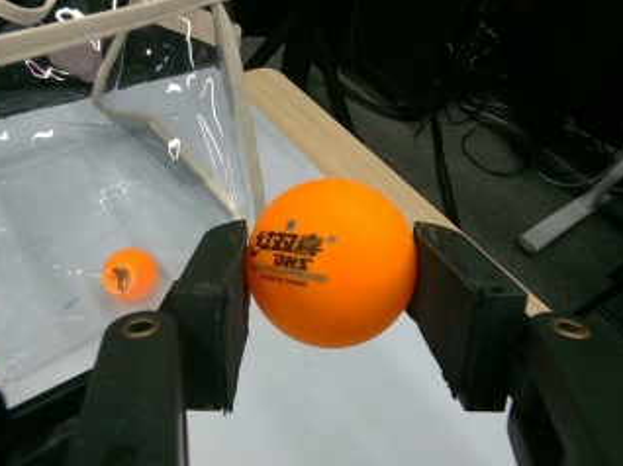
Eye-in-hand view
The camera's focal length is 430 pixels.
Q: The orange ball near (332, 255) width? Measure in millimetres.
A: approximately 36mm
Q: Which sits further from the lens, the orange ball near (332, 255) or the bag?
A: the bag
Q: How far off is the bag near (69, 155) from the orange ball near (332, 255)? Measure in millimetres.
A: approximately 408mm
